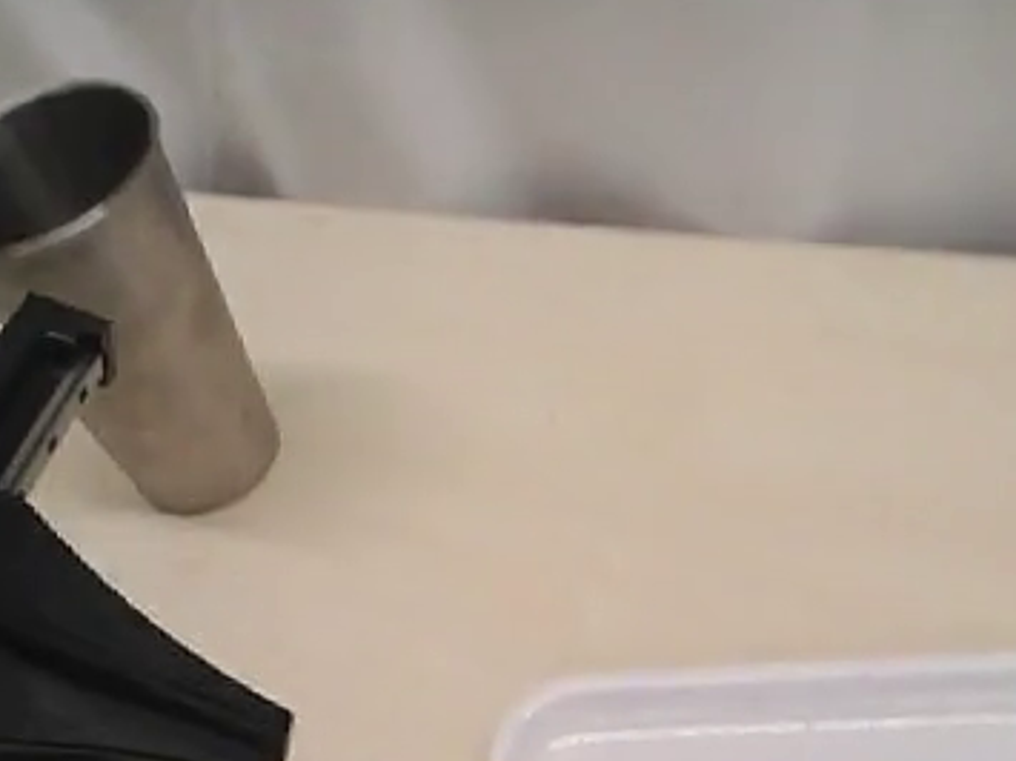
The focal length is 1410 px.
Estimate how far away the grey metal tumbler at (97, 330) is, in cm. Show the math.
Real size ≈ 16.2 cm
Edge pixels: (9, 106), (168, 510)
Apparent size = √((168 - 9)² + (510 - 106)²) = 434 px
Depth = focal length · real size / apparent size = 1410 · 16.2 / 434 = 52.6 cm
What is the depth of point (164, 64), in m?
0.66
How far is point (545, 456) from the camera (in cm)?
55.7
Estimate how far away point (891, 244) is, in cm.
59.1
